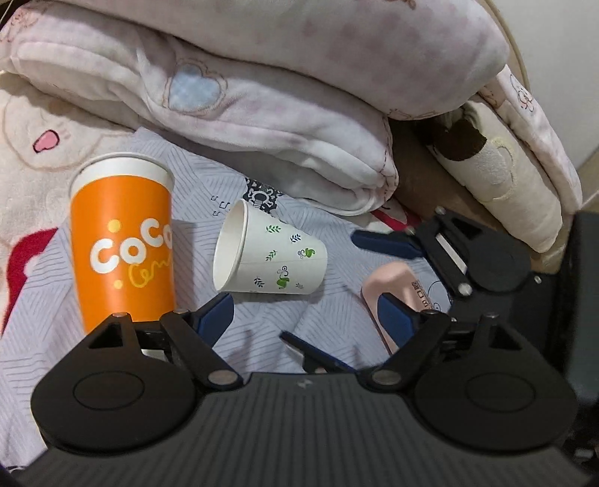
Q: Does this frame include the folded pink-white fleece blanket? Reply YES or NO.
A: YES
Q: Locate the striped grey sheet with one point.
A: (262, 322)
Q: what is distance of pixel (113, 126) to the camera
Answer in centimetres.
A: 26
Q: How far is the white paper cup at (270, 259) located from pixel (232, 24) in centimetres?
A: 21
